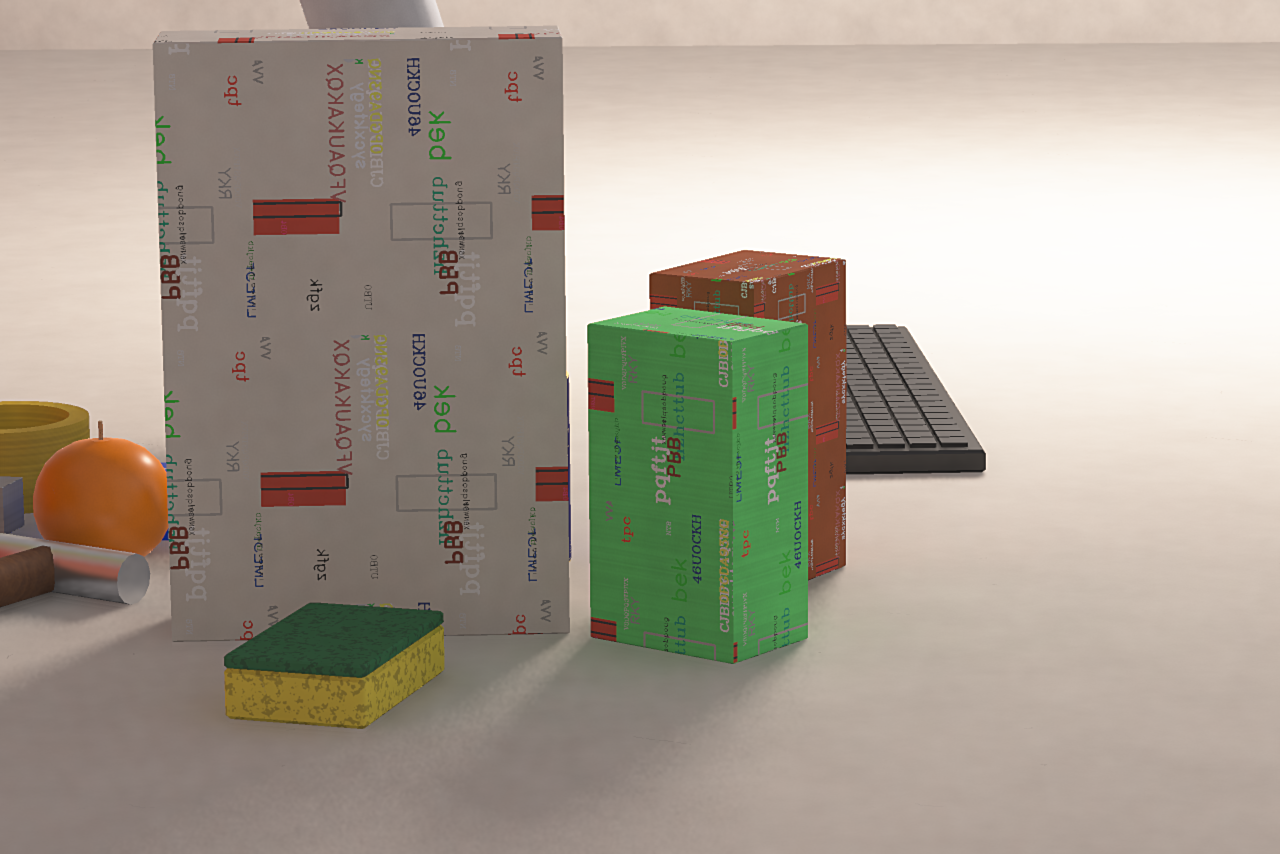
If I'm looking through this camera, how far away is point (267,553)?
Point (267,553) lies at roughly 2.00 meters from the camera.

Distance of the box at (364,325) from the lens?
Seen from the camera, the box at (364,325) lies at a depth of 1.98 meters.

Tell me how far into the scene point (1074,563) sits, measured from the camera.
The depth of point (1074,563) is 2.16 meters.

What's the depth of the sponge at (334,665) in this frame?
Looking through the camera, the sponge at (334,665) is about 1.84 meters away.

Between point (323,474) and point (1275,118), how much farther out is the latter?
Behind point (323,474), at a greater camera distance, sits point (1275,118), by 2.08 meters.

